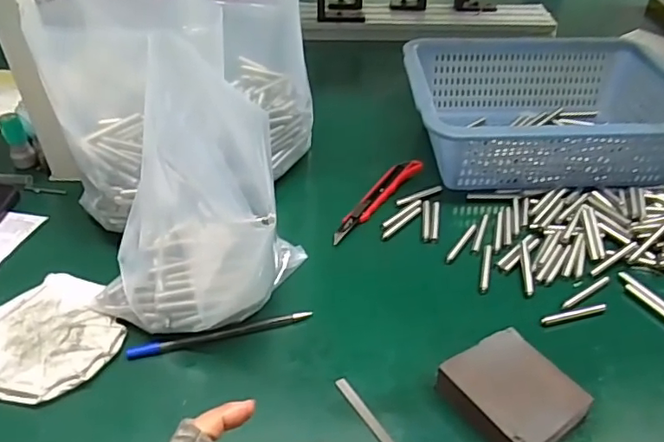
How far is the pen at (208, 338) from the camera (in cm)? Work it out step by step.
Edges: (124, 355), (312, 315)
Actual span across the view ~ 15.1 cm
Span in pixels = sqrt((312 - 124)**2 + (355 - 315)**2) = 192 px
Focal length ~ 560 px
Depth = focal length * actual span / span in pixels = 560 * 15.1 / 192 = 44.0 cm
